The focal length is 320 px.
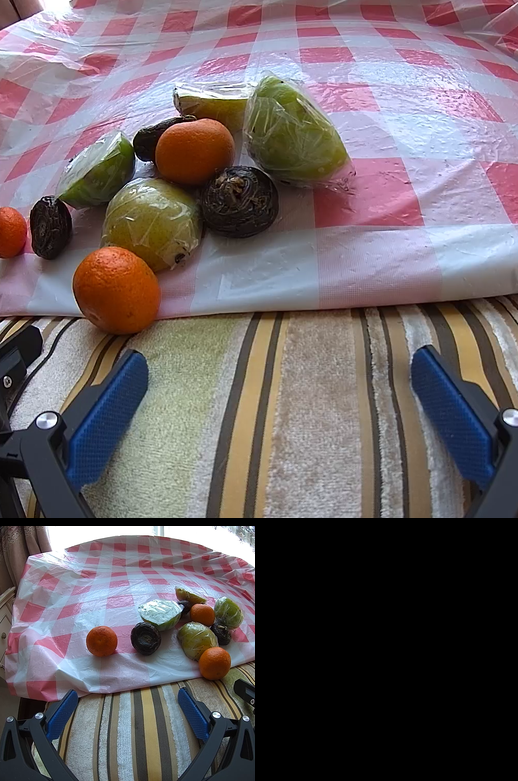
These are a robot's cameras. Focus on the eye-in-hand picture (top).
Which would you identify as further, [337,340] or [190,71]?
[190,71]

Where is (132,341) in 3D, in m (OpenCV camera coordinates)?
(-0.057, 0.037, 0.132)

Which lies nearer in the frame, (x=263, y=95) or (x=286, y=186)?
(x=263, y=95)

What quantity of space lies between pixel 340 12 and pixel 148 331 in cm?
55.9

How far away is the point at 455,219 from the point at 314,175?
0.08m

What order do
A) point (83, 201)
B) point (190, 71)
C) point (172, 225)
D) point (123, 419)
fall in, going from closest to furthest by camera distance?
point (123, 419)
point (172, 225)
point (83, 201)
point (190, 71)

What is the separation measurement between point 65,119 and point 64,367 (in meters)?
0.35

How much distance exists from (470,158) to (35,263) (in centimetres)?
30.4

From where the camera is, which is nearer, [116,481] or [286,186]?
[116,481]

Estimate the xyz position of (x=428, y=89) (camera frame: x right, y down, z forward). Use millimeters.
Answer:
(148, -153, 224)

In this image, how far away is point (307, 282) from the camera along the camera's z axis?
5.41 inches

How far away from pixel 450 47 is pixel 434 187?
32.2cm

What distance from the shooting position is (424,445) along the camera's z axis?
75 millimetres

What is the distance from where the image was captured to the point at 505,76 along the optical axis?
243 millimetres

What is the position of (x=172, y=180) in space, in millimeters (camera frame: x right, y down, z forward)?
(-48, -43, 168)

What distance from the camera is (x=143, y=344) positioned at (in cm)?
12.9

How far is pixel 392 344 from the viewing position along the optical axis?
0.11 m

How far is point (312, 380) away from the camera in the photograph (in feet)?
0.34

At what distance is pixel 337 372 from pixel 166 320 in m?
0.08

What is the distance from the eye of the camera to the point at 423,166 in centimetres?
16.9

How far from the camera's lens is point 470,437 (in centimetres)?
5.9

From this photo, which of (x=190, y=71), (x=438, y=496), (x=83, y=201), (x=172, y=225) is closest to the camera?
(x=438, y=496)

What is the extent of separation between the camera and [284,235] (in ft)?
0.51
